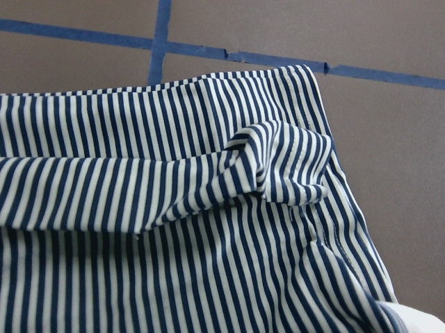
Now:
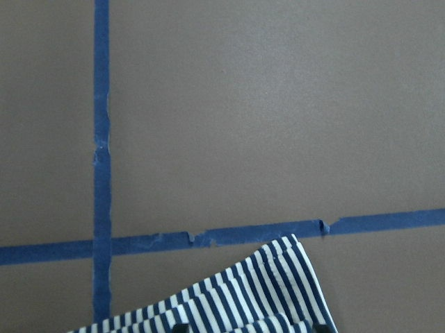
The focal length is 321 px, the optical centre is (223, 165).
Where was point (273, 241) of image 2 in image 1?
[289, 66]
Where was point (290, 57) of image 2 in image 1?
out of view
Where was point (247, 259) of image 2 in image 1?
[268, 70]
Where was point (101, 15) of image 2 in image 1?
out of view
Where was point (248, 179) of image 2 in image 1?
[274, 27]
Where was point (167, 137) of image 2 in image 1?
out of view
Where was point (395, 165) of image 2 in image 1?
[384, 42]
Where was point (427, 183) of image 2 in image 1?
[406, 58]
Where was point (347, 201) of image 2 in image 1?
[346, 56]
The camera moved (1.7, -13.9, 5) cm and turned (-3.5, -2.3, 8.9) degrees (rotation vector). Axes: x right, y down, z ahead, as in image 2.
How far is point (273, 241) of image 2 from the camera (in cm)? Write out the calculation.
In image 1: (289, 66)
Lens distortion: small
Without the rotation = (289, 66) rotated by (3.5, 2.3, -8.9) degrees = (286, 33)
Shift in y = 33 - 241 = -208 px
Pixels from centre = 33 - 165 = -132 px
Depth = (focal length × move down - pixels from centre × move ahead) / shift = (321 × (-13.9) - (-132) × 5) / (-208) = (-4461.9 - (-660)) / (-208) = -3801.9 / (-208) = 18.3 cm
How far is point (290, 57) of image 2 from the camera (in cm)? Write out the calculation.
In image 1: out of view, so can't triangulate
Depth ≈ 22.3 cm
